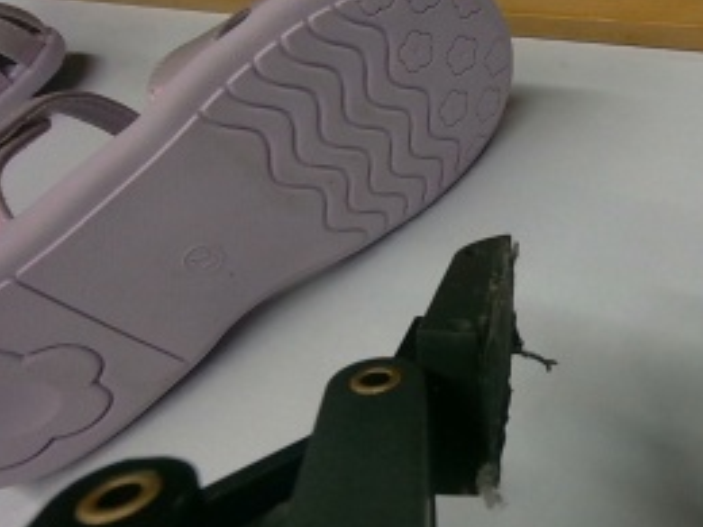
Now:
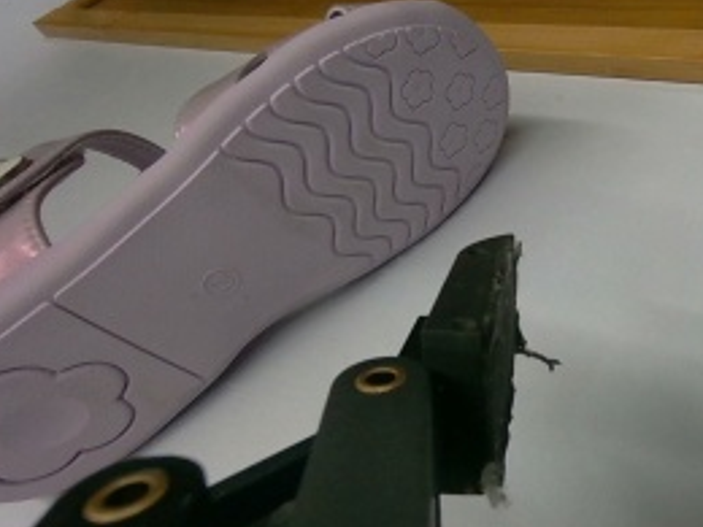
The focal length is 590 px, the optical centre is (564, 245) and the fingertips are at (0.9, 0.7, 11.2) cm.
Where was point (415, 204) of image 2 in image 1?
[412, 176]
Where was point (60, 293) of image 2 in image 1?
[24, 270]
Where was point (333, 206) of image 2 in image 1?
[325, 178]
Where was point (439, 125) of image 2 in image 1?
[439, 92]
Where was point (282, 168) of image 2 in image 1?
[269, 136]
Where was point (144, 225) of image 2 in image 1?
[116, 196]
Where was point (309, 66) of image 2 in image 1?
[298, 22]
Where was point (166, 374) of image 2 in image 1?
[145, 356]
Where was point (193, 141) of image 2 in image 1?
[169, 104]
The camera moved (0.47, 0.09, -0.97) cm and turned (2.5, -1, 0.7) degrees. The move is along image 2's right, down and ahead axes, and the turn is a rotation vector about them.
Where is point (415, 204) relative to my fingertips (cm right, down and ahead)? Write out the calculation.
Match in image 1: (412, 176)
Lens distortion: small
Corrected for the turn = (412, 176) rotated by (-2.5, 1, -0.7) degrees = (423, 204)
Shift in x = 423 − 415 = 8 px, too small to triangulate
Depth ≈ 17.8 cm
Right of the camera = (x − centre x) × depth ÷ focal length = (415 − 564) × 17.8 ÷ 590 = -4.5 cm
Down from the camera = (y − centre y) × depth ÷ focal length = (204 − 245) × 17.8 ÷ 590 = -1.2 cm
Offset = (right, down, depth) − fingertips = (-4.5, -1.2, 17.8) − (0.9, 0.7, 11.2) = (-5.4, -1.9, 6.6) cm
Between the fingers? no
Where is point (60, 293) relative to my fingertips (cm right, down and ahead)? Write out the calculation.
Match in image 1: (24, 270)
Lens distortion: small
Corrected for the turn = (24, 270) rotated by (-2.5, 1, -0.7) degrees = (42, 302)
Shift in x = 42 − 60 = -18 px
Pixels from centre = 42 − 564 = -522 px
Depth = (focal length × move right − pixels from centre × move ahead) ÷ shift = (590 × 0.47 − (-522) × (-0.97)) ÷ (-18) = (277.3 − 506.34) ÷ (-18) = -229.04 ÷ (-18) = 12.7 cm
Right of the camera ≈ -11.0 cm
Down from the camera ≈ 1.0 cm
Offset = (right, down, depth) − fingertips = (-11.0, 1.0, 12.7) − (0.9, 0.7, 11.2) = (-11.9, 0.3, 1.5) cm
Between the fingers? no
